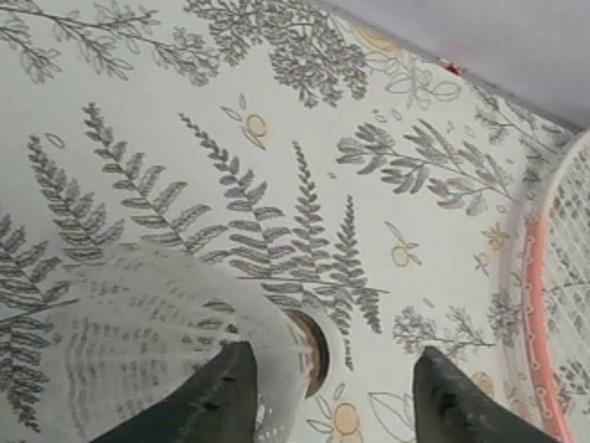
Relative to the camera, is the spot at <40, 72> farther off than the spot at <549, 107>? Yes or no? No
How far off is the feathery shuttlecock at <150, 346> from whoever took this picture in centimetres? 18.9 centimeters
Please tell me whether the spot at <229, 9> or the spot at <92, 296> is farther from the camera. The spot at <229, 9>
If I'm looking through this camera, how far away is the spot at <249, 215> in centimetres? 22.2 centimeters
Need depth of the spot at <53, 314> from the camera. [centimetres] 17.6 centimeters
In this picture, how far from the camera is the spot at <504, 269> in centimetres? 30.1 centimeters
